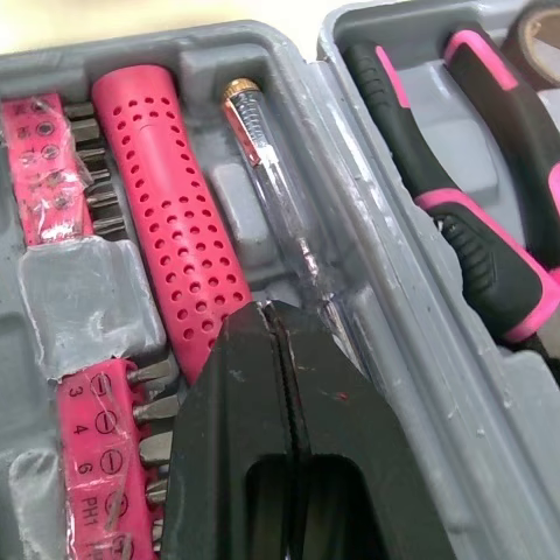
<question>From the camera, how far is the bit strip? Answer in mm.</question>
<answer>116mm</answer>
<question>how wide would u say the bit strip is
Answer in mm.</question>
<answer>17mm</answer>
<question>Along the viewing direction, how far away is the pink handle? Answer in mm.</question>
<answer>112mm</answer>
